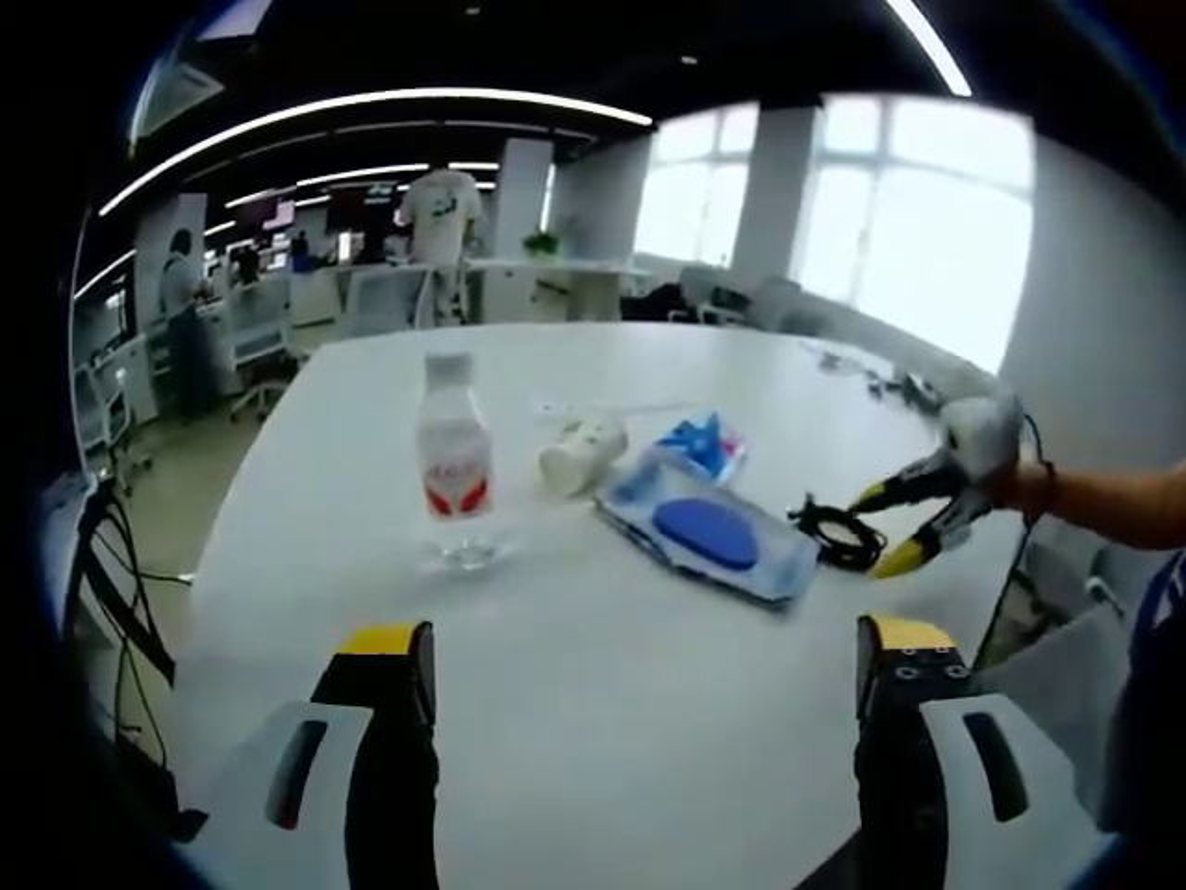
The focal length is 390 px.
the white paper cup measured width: 2.4in
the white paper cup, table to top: 2.4in
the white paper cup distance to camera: 15.4in
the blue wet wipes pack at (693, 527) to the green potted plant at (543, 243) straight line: 144.9in
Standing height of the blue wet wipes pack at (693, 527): 0.9in
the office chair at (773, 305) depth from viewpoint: 82.7in
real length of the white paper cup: 4.0in
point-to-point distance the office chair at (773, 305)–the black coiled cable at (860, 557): 82.5in
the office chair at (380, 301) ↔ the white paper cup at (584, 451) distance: 56.6in
